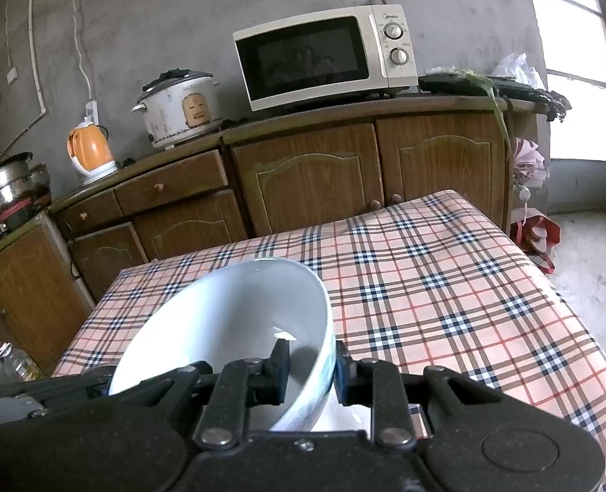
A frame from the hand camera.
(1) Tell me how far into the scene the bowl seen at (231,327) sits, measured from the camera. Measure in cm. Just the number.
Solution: 17.1
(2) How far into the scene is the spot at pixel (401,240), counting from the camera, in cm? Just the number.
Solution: 57.4
